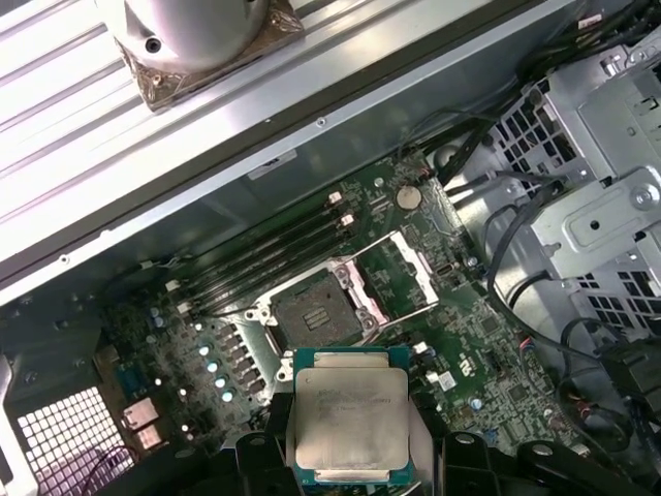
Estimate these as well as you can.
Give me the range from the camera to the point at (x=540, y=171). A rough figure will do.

approx. 310 mm

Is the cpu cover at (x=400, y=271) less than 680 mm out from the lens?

yes

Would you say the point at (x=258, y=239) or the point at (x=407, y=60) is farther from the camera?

the point at (x=258, y=239)

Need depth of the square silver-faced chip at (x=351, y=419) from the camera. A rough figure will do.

approx. 153 mm

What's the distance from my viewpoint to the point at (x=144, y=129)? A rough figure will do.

approx. 374 mm

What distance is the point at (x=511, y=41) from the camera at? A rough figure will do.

approx. 234 mm

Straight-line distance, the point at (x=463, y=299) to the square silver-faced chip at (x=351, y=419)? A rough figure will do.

approx. 209 mm

